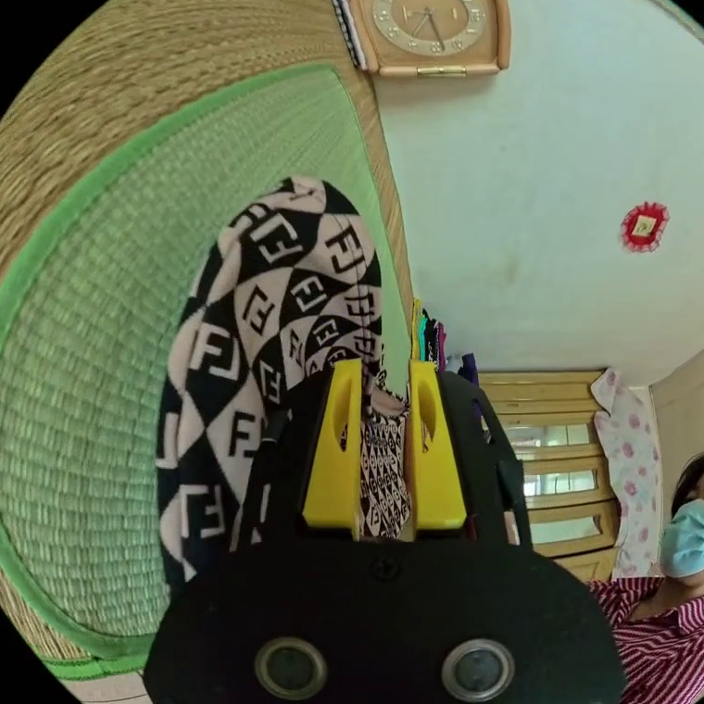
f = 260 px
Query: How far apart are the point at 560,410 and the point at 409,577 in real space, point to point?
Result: 7.2 feet
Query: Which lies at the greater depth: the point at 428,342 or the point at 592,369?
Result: the point at 592,369
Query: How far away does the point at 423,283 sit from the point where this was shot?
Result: 4.2 feet
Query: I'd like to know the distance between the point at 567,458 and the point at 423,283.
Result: 5.4 feet
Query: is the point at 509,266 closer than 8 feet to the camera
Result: yes
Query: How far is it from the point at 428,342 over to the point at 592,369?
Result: 5.5 feet
